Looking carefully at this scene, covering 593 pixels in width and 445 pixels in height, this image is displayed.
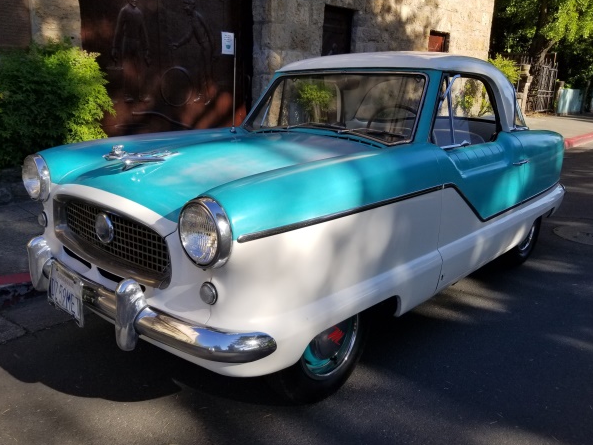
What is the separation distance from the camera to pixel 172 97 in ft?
24.4

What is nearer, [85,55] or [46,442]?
[46,442]

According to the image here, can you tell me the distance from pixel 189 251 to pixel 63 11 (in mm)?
5094

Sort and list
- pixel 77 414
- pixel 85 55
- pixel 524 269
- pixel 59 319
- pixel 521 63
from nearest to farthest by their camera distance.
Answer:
1. pixel 77 414
2. pixel 59 319
3. pixel 524 269
4. pixel 85 55
5. pixel 521 63

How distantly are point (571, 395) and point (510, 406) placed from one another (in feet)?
1.17

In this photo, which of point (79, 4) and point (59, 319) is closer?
point (59, 319)

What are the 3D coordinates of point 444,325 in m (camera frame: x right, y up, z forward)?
(0.94, -0.65, 3.41)

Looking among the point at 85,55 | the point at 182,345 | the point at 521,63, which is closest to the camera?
the point at 182,345

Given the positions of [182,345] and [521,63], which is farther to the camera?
[521,63]

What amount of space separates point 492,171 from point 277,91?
1536 mm

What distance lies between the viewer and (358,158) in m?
2.52

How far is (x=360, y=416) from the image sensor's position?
97.9 inches

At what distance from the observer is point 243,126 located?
378 centimetres

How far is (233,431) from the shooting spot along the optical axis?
2367 mm

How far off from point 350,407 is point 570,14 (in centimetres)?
1747

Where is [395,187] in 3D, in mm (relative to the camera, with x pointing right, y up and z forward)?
(462, 163, 2515)

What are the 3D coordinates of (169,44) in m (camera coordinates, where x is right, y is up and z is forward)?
(-1.70, 2.38, 7.20)

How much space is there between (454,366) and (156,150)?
6.60 ft

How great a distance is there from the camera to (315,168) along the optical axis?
2.32 metres

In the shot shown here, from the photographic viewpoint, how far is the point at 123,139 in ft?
11.3

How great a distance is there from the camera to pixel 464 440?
2344 mm

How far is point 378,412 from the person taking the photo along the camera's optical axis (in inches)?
99.3

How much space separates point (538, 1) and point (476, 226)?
17666mm
